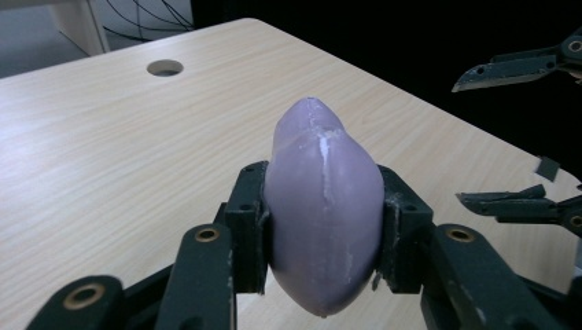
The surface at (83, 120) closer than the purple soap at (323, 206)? no
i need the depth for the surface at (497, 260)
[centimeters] 6.0
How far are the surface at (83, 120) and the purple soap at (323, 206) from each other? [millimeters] 371
